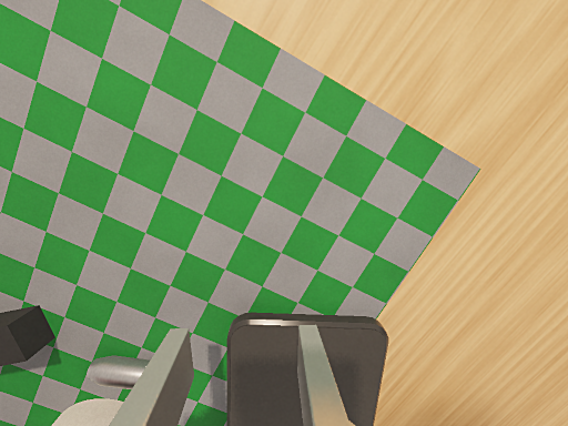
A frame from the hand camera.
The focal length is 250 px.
In the actual world, point (510, 348) is how far from the plug near (117, 371)? Reply in plain English. -> Between point (510, 348) and the plug near (117, 371), the distance is 195 mm.
How far into the scene is the plug near (117, 371), counting from the camera? Reply in plain English. -> Along the camera's viewing axis, the plug near (117, 371) is 113 mm out.
Tell which is farther away: point (217, 37) or point (510, 348). Reply in plain English. -> Between point (217, 37) and point (510, 348), the more distant from the lens is point (510, 348).
Quick check: how far is point (548, 184) from point (500, 97)? Reply in plain English. -> Point (548, 184) and point (500, 97) sit about 46 mm from each other.
Need depth of point (548, 184) from the camera. Reply in plain English. -> Looking through the camera, point (548, 184) is about 108 mm away.
